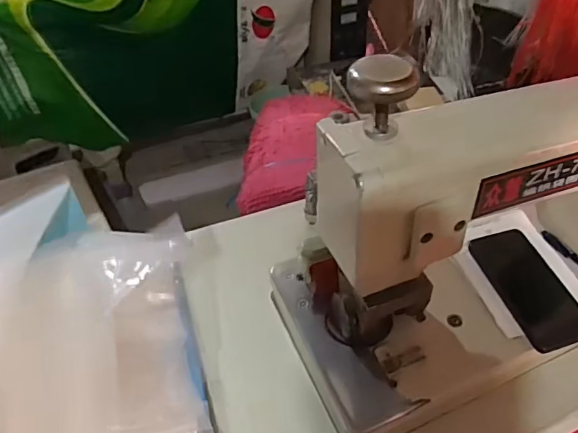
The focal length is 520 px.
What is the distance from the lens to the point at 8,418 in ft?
1.324

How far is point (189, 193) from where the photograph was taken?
6.030ft

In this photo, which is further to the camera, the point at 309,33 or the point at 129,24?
the point at 309,33

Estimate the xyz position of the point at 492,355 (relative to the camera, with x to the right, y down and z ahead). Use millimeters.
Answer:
(217, 148, 520)

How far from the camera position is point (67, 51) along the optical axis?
4.954 feet

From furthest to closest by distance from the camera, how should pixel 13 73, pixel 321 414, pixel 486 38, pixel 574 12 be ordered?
pixel 13 73 > pixel 486 38 > pixel 574 12 > pixel 321 414

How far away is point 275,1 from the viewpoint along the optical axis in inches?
63.67

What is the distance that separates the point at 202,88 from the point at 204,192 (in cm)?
34.0

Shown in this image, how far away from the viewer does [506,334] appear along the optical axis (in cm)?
53.3

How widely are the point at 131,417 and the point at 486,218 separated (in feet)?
1.518

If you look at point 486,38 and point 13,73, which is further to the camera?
point 13,73

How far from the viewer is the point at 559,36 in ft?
3.381

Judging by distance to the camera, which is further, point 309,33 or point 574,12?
point 309,33

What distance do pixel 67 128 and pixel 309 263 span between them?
4.509 feet

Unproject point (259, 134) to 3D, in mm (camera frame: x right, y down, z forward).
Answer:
(-60, -192, 1268)

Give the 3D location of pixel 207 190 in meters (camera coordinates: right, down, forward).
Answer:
(-0.264, -0.086, 1.853)

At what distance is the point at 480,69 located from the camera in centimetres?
145.8

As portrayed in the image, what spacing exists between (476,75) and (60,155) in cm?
132.8

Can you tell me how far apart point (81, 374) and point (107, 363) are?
0.080 ft

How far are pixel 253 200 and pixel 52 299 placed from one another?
615 mm

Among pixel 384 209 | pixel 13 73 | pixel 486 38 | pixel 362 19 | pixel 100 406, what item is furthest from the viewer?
pixel 362 19

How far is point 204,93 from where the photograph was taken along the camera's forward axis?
5.820 ft

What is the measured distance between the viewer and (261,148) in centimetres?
120.4
